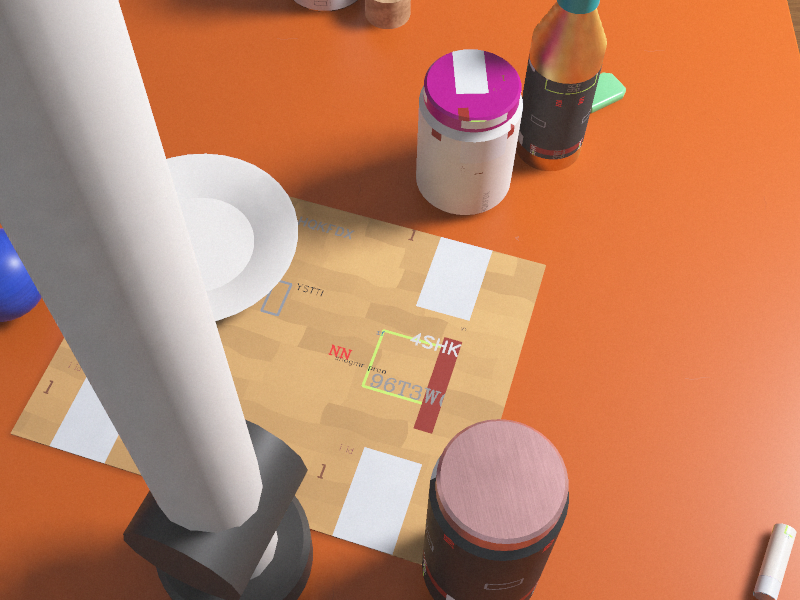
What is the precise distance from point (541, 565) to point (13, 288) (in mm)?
403

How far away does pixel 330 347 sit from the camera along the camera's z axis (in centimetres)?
74.4

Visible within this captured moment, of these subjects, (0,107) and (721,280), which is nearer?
(0,107)

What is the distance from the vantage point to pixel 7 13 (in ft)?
0.786

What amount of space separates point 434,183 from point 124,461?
30.3 centimetres

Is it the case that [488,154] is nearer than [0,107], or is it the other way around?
[0,107]

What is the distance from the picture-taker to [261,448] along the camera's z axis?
1.845 feet

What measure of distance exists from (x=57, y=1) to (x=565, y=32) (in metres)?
0.525

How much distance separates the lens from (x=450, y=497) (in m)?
0.524

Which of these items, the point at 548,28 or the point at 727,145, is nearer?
the point at 548,28

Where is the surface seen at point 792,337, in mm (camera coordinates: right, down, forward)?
(287, 27, 755)

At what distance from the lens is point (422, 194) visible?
81.1 centimetres

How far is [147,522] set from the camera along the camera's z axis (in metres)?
0.541

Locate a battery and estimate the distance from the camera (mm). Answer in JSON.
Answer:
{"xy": [775, 562], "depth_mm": 652}

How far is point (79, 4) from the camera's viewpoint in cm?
25.2

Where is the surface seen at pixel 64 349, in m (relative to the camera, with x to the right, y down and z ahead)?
(-0.241, 0.036, 0.740)

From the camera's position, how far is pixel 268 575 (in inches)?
24.47

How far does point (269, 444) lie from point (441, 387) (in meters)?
0.193
